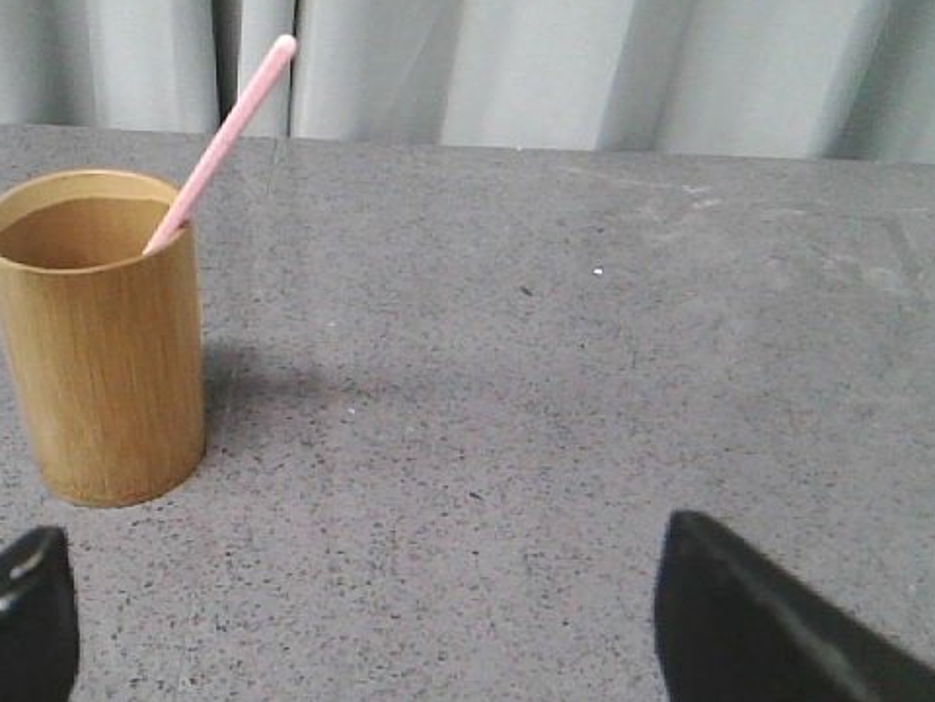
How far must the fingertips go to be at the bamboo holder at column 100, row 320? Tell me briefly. I estimate 268mm.
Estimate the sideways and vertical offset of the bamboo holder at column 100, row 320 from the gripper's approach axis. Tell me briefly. Go 104mm to the left and 53mm down.
